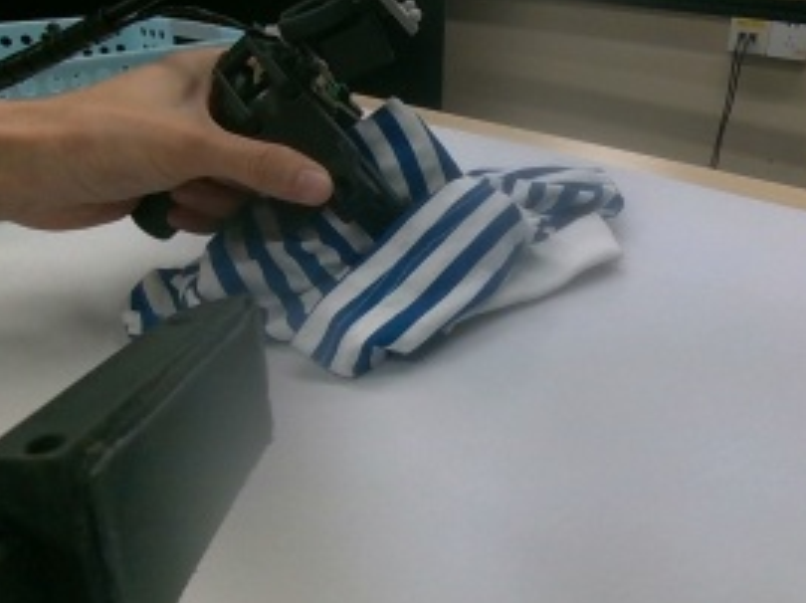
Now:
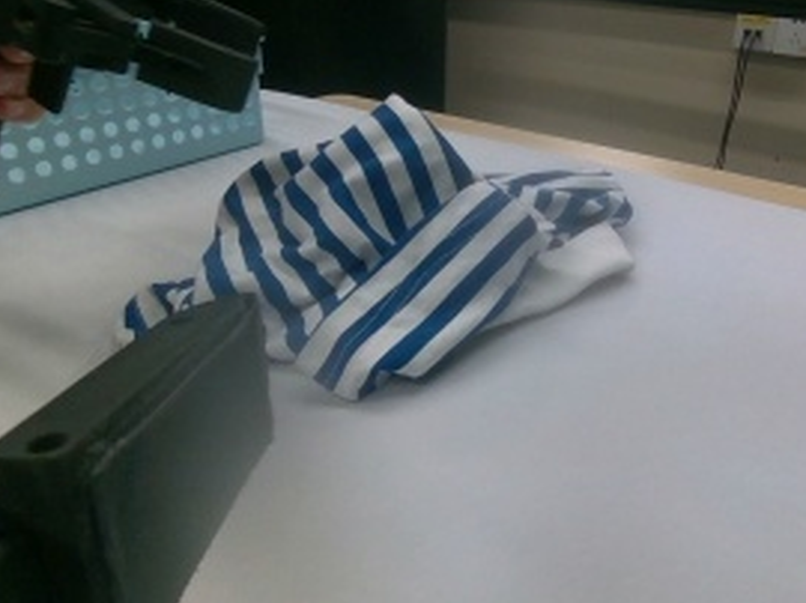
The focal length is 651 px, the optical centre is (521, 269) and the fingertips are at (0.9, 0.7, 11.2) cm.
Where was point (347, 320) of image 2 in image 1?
[341, 302]
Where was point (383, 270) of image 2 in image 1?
[376, 255]
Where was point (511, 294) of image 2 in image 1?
[499, 277]
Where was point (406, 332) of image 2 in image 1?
[397, 311]
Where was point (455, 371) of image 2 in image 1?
[446, 351]
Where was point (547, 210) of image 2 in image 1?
[540, 202]
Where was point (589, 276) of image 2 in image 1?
[578, 264]
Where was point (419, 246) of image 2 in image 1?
[409, 233]
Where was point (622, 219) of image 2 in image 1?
[613, 210]
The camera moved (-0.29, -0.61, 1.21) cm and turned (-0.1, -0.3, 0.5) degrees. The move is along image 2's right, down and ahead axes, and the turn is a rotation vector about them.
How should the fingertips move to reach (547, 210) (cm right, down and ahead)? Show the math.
Same point in image 1: (540, 202)
Lens distortion: small
Corrected for the turn = (540, 202) rotated by (0.1, 0.3, -0.5) degrees = (543, 201)
Disparity in y = 201 - 210 = -9 px, too small to triangulate
Depth by eye ≈ 35.7 cm
Right of the camera = (x - centre x) × depth / focal length = (547 - 521) × 35.7 / 651 = 1.4 cm
Down from the camera = (y - centre y) × depth / focal length = (210 - 269) × 35.7 / 651 = -3.2 cm
From the fingertips = (right, down, depth) - fingertips = (1.4, -3.2, 35.7) - (0.9, 0.7, 11.2) = (0.5, -3.9, 24.5) cm
Would closing now pinch that exact spot? no
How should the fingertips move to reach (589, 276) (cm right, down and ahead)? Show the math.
Same point in image 1: (578, 264)
Lens distortion: small, but the point shifts too little to triangulate reliably
Depth by eye ≈ 32.8 cm
Right of the camera = (x - centre x) × depth / focal length = (589 - 521) × 32.8 / 651 = 3.4 cm
Down from the camera = (y - centre y) × depth / focal length = (276 - 269) × 32.8 / 651 = 0.4 cm
From the fingertips = (right, down, depth) - fingertips = (3.4, 0.4, 32.8) - (0.9, 0.7, 11.2) = (2.5, -0.3, 21.6) cm
Would closing now pinch that exact spot? no
